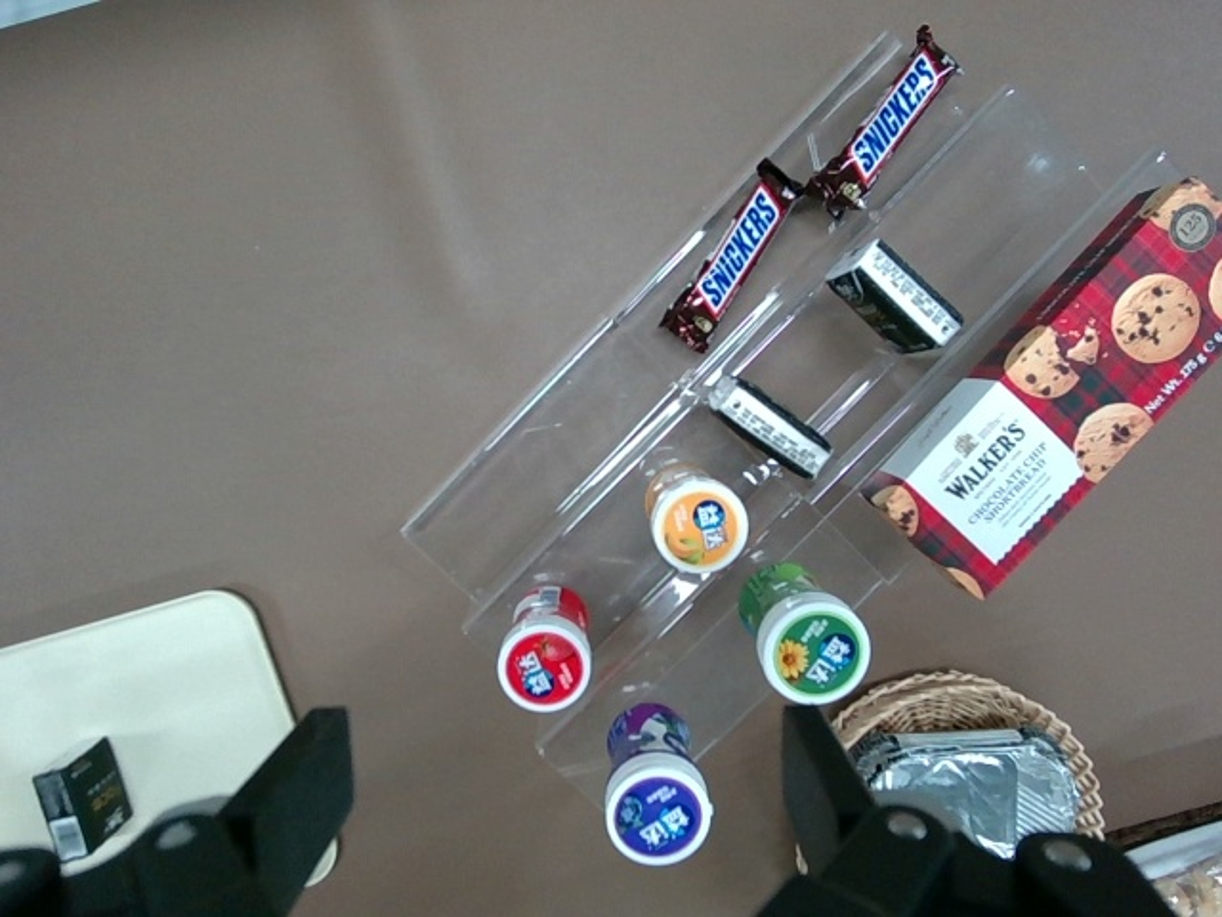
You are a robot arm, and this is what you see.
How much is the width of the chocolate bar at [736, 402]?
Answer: 2.8 cm.
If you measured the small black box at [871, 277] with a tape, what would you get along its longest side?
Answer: 7.6 cm.
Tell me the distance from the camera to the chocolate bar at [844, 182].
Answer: 50.4 cm.
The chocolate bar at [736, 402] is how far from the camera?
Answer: 44.6 cm.
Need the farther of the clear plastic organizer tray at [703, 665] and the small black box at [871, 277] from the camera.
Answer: The clear plastic organizer tray.
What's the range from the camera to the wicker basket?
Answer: 57.9 cm.
